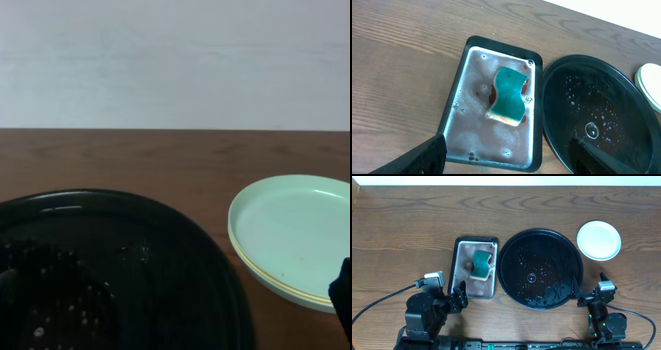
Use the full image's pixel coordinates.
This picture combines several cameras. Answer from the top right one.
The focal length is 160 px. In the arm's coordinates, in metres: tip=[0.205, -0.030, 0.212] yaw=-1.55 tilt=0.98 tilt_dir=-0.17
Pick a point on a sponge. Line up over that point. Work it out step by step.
Sponge: at (509, 94)
Going straight down, the gripper lands at: (472, 162)
Gap right in the picture: about 0.059 m
Gap up in the picture: about 0.131 m
Picture right, in the arm's axes = (cos(yaw), sin(yaw)) = (cos(-1.55), sin(-1.55)) = (0.021, -1.000)
Picture up, in the arm's axes = (-sin(yaw), cos(yaw)) = (1.000, 0.021)
Move = gap right * picture right + gap up * picture up = 0.059 * (0.021, -1.000) + 0.131 * (1.000, 0.021) = (0.132, -0.056) m
New position = tip + move = (0.205, -0.030) + (0.132, -0.056) = (0.337, -0.086) m
Distance to move = sqrt(0.132^2 + (-0.056)^2) = 0.143 m
Lined up already (within 0.02 m)? 0.143 >= 0.02, so no
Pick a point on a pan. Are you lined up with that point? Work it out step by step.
Pan: at (473, 87)
Going straight down, the gripper lands at: (472, 162)
Gap right in the picture: about -0.016 m
Gap up in the picture: about 0.147 m
Picture right, in the arm's axes = (cos(yaw), sin(yaw)) = (cos(-1.55), sin(-1.55)) = (0.021, -1.000)
Picture up, in the arm's axes = (-sin(yaw), cos(yaw)) = (1.000, 0.021)
Move = gap right * picture right + gap up * picture up = -0.016 * (0.021, -1.000) + 0.147 * (1.000, 0.021) = (0.147, 0.019) m
New position = tip + move = (0.205, -0.030) + (0.147, 0.019) = (0.352, -0.011) m
Distance to move = sqrt(0.147^2 + 0.019^2) = 0.148 m
Lined up (within 0.02 m)? 0.148 >= 0.02, so no
